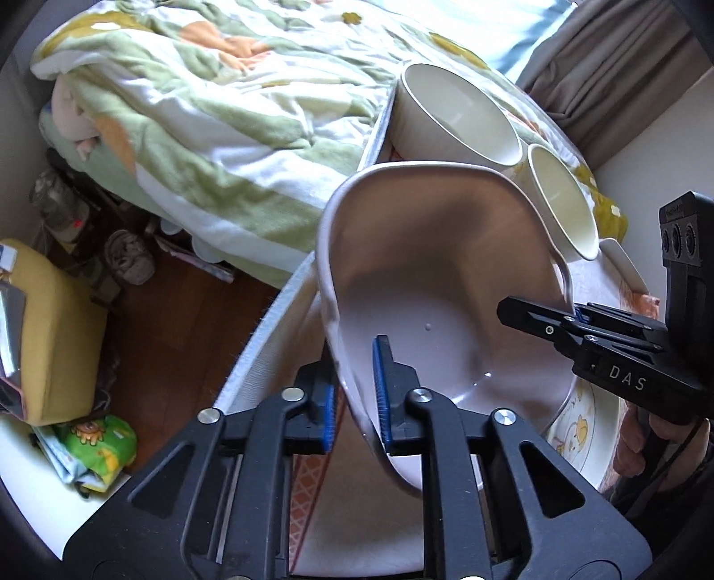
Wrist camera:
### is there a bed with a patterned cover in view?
Yes, a bed with a green, white and orange patterned cover is at the top.

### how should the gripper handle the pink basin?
Pinch it by the rim with a gentle, steady grip and keep it level so it doesn't swing into the cream bowls.

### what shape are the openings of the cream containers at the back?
They're round, looking oval from this angle.

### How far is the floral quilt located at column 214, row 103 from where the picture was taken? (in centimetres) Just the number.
30.3

